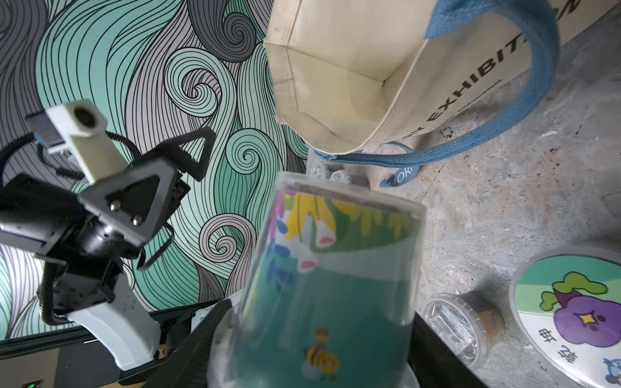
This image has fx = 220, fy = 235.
Of the point at (246,345) and the point at (342,23), the shallower in depth is the point at (246,345).
Looking at the point at (81,301) and the point at (113,29), the camera sits closer to the point at (81,301).
The camera is separated from the point at (573,349) by 14.8 cm.
Of the point at (71,18) and the point at (528,298), the one in front from the camera's view is the point at (528,298).
The actual distance between the point at (81,301) and the point at (246,345) is close to 37.8 cm.
A straight line from the point at (113,29) to the point at (528,298) would be 84.6 cm long.
